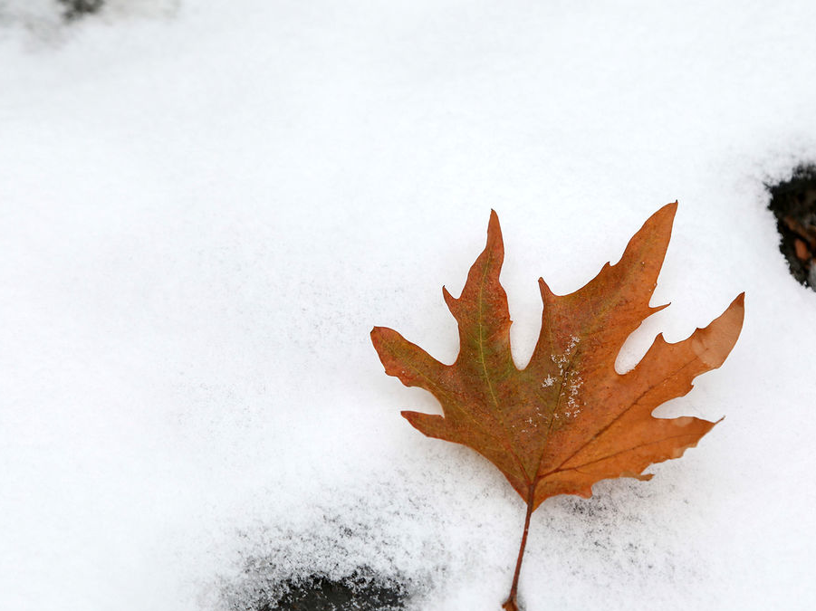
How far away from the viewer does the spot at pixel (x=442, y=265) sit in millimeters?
418 mm

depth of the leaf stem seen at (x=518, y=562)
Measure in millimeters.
358 mm

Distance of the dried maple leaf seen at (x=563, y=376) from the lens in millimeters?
371 mm

